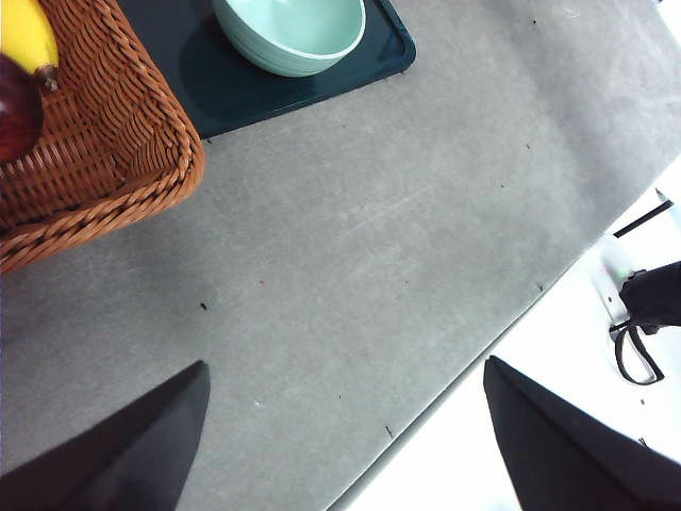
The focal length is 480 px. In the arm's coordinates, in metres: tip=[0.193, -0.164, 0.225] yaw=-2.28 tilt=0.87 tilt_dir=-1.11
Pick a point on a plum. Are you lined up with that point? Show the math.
Plum: at (13, 112)
Spot straight below the gripper: (209, 433)
Gap right in the picture ≈ -0.124 m
Gap up in the picture ≈ 0.144 m
Picture right, in the arm's axes = (cos(yaw), sin(yaw)) = (cos(-2.28), sin(-2.28)) = (-0.651, -0.759)
Picture up, in the arm's axes = (-sin(yaw), cos(yaw)) = (0.759, -0.651)
Move = gap right × picture right + gap up × picture up = -0.124 × (-0.651, -0.759) + 0.144 × (0.759, -0.651) = (0.190, 0.000) m
Goal = tip + move = (0.193, -0.164) + (0.190, 0.000) = (0.383, -0.164) m
Distance to move = √(0.190² + 0.000²) = 0.190 m
Lined up (within 0.02 m)? 0.190 ≥ 0.02, so no
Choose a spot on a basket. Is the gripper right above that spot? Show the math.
Basket: at (106, 161)
Spot straight below the gripper: (209, 433)
Gap right in the picture ≈ -0.084 m
Gap up in the picture ≈ 0.158 m
Picture right, in the arm's axes = (cos(yaw), sin(yaw)) = (cos(-2.28), sin(-2.28)) = (-0.651, -0.759)
Picture up, in the arm's axes = (-sin(yaw), cos(yaw)) = (0.759, -0.651)
Move = gap right × picture right + gap up × picture up = -0.084 × (-0.651, -0.759) + 0.158 × (0.759, -0.651) = (0.175, -0.039) m
Goal = tip + move = (0.193, -0.164) + (0.175, -0.039) = (0.368, -0.203) m
Distance to move = √(0.175² + (-0.039)²) = 0.179 m
Lined up (within 0.02 m)? 0.179 ≥ 0.02, so no
